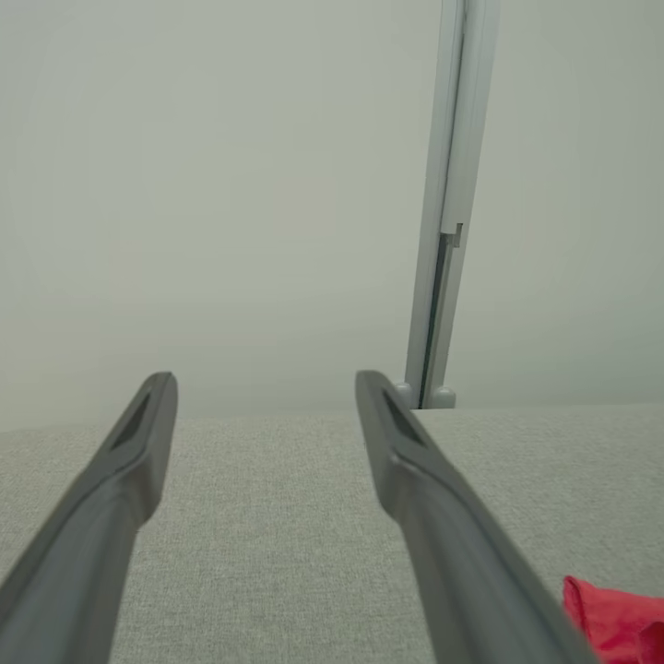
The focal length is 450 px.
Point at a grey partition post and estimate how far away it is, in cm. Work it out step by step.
Position in the image: (446, 139)
Edge pixels: (425, 199), (471, 205)
Apparent span = sqrt((471 - 425)^2 + (205 - 199)^2) = 46 px
True span: about 6.6 cm
Depth = focal length * true span / apparent span = 450 * 6.6 / 46 = 64.6 cm
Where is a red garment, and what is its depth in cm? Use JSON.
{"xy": [643, 630], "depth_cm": 19.1}
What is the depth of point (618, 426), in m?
0.411
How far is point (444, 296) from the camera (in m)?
0.700
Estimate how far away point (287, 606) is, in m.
0.242
